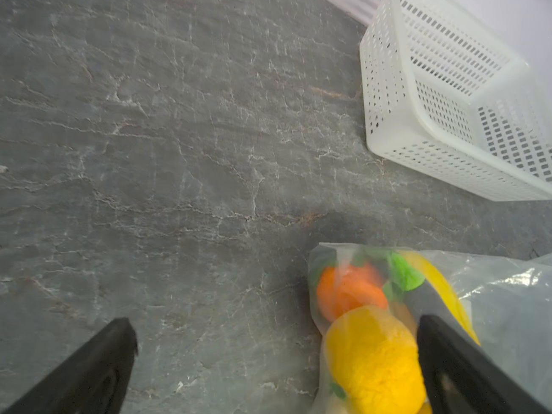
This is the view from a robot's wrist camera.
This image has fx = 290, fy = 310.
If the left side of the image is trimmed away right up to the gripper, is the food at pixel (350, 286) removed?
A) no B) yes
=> A
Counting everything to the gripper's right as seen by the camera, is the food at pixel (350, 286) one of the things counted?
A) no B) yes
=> B
